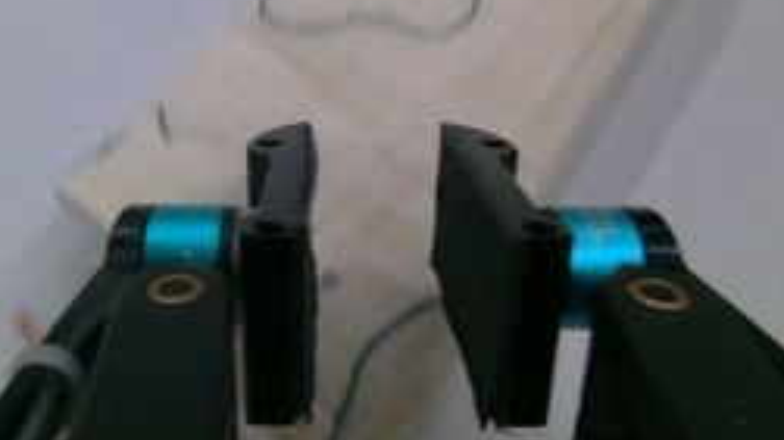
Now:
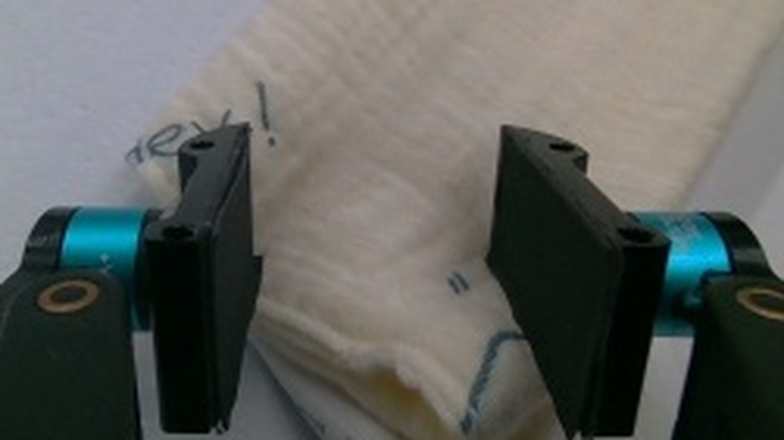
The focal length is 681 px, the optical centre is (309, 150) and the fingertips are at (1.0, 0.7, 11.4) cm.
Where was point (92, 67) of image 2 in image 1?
[37, 129]
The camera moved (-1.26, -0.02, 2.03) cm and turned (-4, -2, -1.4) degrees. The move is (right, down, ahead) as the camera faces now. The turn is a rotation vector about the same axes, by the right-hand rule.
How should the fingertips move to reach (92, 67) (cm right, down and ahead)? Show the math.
Match in image 1: (37, 129)
Lens distortion: small
With the camera's turn undone = (37, 129) rotated by (4, 2, 1.4) degrees = (64, 76)
Parallax in x = 64 - 92 = -28 px
Pixels from centre = 64 - 309 = -245 px
Depth = (focal length * move right - pixels from centre * move ahead) / parallax = (681 * (-1.26) - (-245) * 2.03) / (-28) = (-858.06 - (-497.35)) / (-28) = -360.71 / (-28) = 12.9 cm
Right of the camera = (x - centre x) * depth / focal length = (92 - 309) * 12.9 / 681 = -4.1 cm
Down from the camera = (y - centre y) * depth / focal length = (67 - 150) * 12.9 / 681 = -1.6 cm
Offset = (right, down, depth) - fingertips = (-4.1, -1.6, 12.9) - (1.0, 0.7, 11.4) = (-5.1, -2.3, 1.5) cm
Would closing now pinch that exact spot? no
